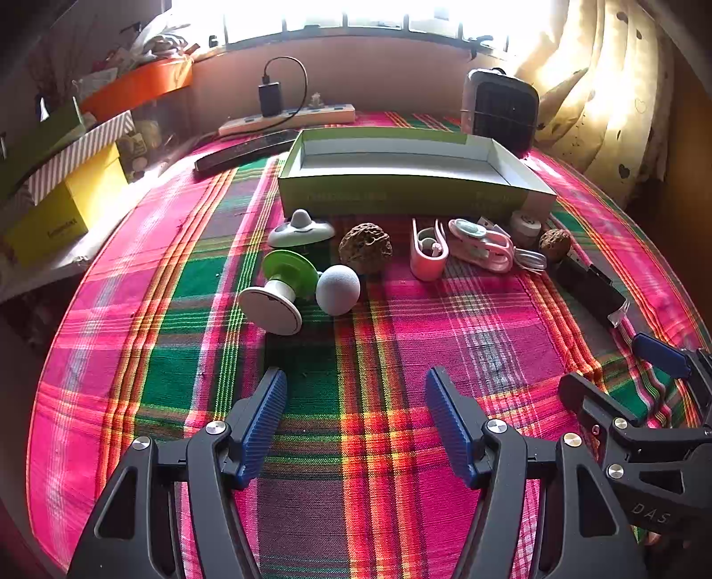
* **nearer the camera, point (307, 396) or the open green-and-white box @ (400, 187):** point (307, 396)
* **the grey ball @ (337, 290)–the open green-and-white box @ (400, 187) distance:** 10.2 centimetres
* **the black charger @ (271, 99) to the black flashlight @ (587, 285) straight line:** 53.4 centimetres
